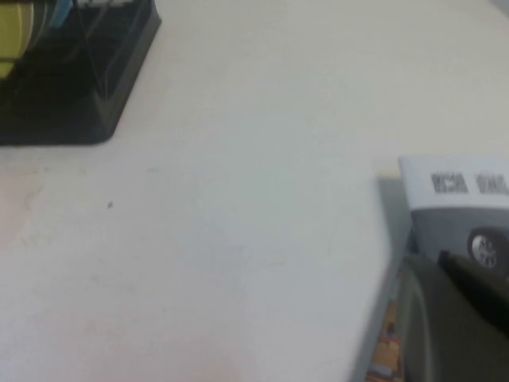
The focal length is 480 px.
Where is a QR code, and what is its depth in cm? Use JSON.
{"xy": [446, 182], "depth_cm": 31.0}
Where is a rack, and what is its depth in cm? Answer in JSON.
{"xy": [64, 93], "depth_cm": 38.3}
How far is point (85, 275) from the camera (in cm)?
29.1
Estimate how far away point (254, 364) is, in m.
0.241
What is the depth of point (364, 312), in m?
0.264
